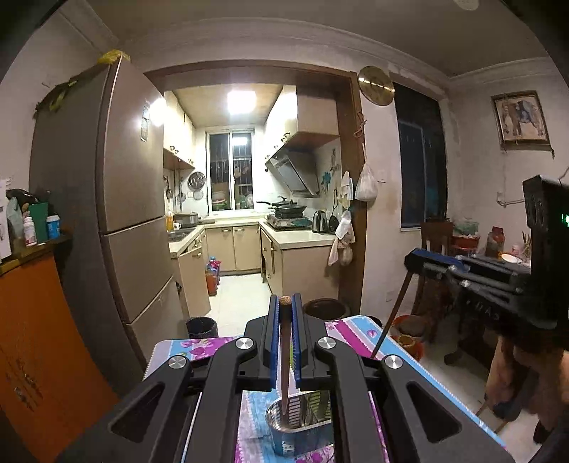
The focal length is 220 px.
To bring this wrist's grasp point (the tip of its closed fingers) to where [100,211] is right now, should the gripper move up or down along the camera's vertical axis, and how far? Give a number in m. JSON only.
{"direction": "up", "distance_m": 0.143}

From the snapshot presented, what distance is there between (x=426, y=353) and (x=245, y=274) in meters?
2.597

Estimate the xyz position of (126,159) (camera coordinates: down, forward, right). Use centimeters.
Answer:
(-32.6, 65.4, -61.9)

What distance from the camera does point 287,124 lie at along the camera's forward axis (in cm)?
180.9

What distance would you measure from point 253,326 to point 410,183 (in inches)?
77.13

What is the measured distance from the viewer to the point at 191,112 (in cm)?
233.5

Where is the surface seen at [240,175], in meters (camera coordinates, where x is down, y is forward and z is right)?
(-1.111, 3.469, -0.719)

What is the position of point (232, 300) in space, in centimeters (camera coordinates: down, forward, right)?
(66.2, 243.1, -59.2)

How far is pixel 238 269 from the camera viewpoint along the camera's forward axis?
3.209 meters

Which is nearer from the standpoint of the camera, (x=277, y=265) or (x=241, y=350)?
(x=241, y=350)

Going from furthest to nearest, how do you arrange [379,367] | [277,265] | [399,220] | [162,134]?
[277,265] > [399,220] > [162,134] > [379,367]

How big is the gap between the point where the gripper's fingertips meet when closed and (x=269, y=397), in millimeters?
457

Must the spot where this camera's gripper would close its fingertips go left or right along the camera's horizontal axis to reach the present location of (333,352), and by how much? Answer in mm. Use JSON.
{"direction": "right", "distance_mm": 18}

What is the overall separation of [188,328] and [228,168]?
2665mm

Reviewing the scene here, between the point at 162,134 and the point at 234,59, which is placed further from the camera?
the point at 234,59

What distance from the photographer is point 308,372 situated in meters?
0.067

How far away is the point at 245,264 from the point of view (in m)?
3.211

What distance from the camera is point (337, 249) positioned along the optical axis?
5.415ft

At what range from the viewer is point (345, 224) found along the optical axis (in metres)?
1.574

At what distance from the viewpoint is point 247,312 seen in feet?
7.089

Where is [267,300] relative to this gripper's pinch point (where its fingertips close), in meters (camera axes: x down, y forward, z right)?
(0.624, 2.300, -0.186)

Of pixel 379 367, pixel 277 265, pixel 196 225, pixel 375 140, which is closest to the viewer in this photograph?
pixel 379 367

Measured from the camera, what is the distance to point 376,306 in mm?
1699

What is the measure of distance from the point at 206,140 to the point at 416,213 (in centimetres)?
313.7

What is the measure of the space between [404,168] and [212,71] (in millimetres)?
1653

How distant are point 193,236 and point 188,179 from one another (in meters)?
1.410

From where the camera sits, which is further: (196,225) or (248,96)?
(196,225)
